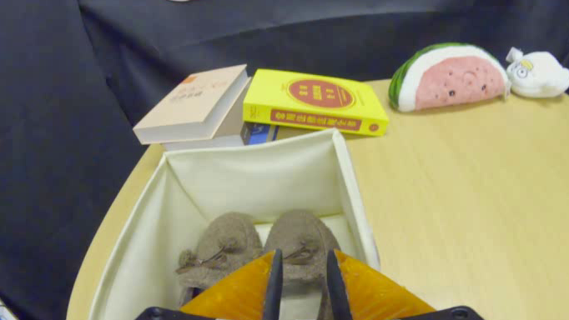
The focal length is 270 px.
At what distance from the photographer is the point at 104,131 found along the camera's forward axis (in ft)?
2.649

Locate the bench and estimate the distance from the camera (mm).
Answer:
(506, 207), 275 mm

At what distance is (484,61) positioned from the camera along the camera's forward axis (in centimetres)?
42.4

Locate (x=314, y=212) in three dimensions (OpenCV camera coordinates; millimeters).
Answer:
(33, 70, 309)

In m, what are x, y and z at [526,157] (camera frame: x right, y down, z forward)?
(0.434, 0.009, 0.338)

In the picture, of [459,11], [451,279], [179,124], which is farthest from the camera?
[459,11]

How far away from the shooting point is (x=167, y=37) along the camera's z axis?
71.2 cm

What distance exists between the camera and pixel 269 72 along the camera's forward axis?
0.563 m

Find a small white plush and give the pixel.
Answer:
(540,74)

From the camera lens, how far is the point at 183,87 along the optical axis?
1.887 feet

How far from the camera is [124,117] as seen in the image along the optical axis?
0.879m

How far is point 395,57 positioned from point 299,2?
1.148ft

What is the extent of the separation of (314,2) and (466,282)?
0.799 m

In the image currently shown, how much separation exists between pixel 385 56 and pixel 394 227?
2.093ft

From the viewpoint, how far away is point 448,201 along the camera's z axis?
32.0 centimetres

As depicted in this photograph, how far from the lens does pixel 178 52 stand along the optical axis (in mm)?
744

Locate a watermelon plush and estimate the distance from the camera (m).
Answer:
(450, 77), 0.448 m

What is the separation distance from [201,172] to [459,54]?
1.800ft

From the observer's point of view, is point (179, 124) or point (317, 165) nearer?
point (317, 165)

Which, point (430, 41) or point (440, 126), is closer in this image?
point (440, 126)

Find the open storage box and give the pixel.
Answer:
[350, 193]
